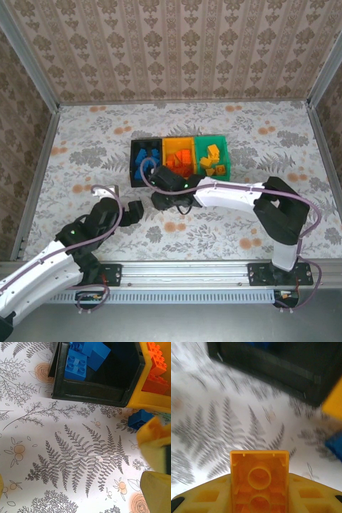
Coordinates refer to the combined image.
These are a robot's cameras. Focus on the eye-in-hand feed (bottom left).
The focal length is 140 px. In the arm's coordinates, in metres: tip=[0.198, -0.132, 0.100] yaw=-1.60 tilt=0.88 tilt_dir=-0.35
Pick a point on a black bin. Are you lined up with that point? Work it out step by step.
Black bin: at (96, 391)
Going straight down, the gripper lands at: (45, 480)
Gap right in the image: about 0.057 m
Gap up in the image: about 0.115 m
Image right, in the arm's axes = (cos(yaw), sin(yaw)) = (cos(-1.60), sin(-1.60)) = (-0.029, -1.000)
Image up, in the arm's axes = (-sin(yaw), cos(yaw)) = (1.000, -0.029)
Move = gap right * image right + gap up * image up = 0.057 * (-0.029, -1.000) + 0.115 * (1.000, -0.029) = (0.113, -0.060) m
Goal = tip + move = (0.198, -0.132) + (0.113, -0.060) = (0.311, -0.192) m
Length of the move = sqrt(0.113^2 + (-0.060)^2) = 0.128 m
Lined up (within 0.02 m)? 0.128 >= 0.02, so no
